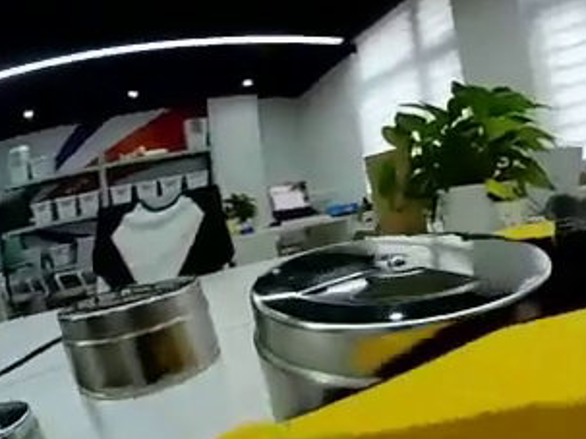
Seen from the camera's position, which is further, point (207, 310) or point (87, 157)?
point (87, 157)

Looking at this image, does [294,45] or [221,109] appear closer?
[294,45]

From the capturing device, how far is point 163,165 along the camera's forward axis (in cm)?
500.0

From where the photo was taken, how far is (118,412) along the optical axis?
10.3 cm

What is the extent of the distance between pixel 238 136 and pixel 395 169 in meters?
4.72

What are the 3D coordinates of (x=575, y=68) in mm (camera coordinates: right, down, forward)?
(1604, -958, 1888)

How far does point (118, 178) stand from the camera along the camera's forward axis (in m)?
4.80

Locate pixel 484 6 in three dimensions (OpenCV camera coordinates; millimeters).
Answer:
(1274, -1602, 2461)

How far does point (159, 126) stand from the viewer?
518.4cm

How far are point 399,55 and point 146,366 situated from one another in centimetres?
392.7

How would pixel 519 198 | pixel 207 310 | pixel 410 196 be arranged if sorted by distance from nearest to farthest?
pixel 207 310 → pixel 519 198 → pixel 410 196

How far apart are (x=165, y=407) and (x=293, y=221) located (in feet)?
10.46

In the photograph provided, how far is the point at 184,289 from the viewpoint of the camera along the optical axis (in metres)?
0.12

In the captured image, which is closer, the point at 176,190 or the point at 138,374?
the point at 138,374

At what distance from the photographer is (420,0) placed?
10.263ft

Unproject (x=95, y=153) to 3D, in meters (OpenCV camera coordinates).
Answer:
(-2.681, -0.857, 4.925)

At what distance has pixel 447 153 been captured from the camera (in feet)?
2.62

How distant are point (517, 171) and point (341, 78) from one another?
13.679ft

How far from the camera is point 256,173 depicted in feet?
17.63

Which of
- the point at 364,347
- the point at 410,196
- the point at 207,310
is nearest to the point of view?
the point at 364,347

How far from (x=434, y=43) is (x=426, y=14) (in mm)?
308

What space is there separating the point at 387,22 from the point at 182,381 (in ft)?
13.65

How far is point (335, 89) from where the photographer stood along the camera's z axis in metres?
4.83
